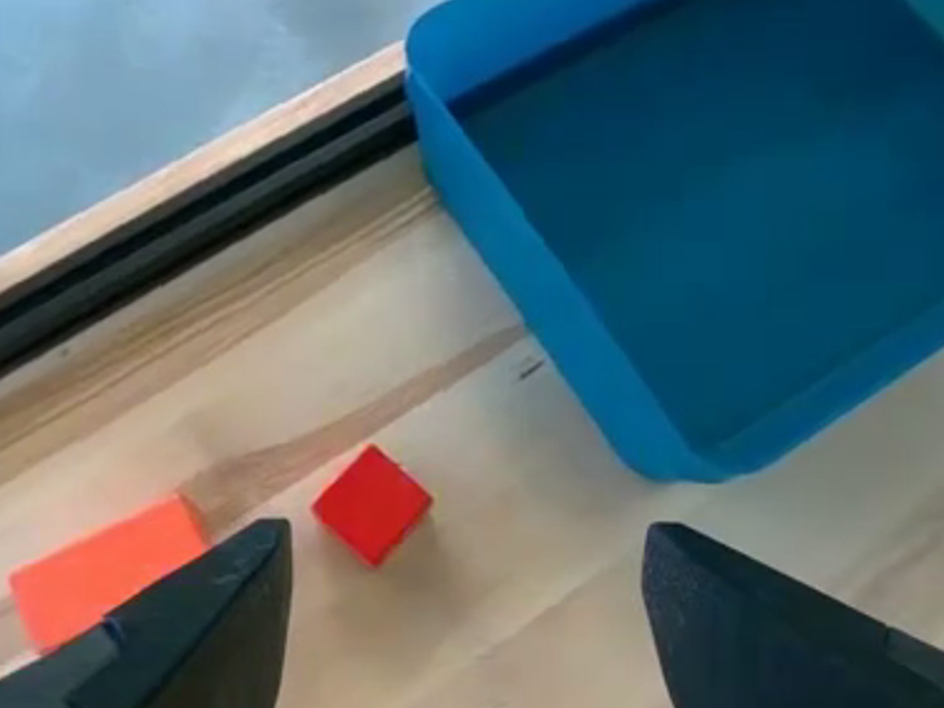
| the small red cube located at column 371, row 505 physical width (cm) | 3.1 |
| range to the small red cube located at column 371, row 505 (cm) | 26.8 |
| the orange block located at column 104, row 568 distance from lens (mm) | 258 |
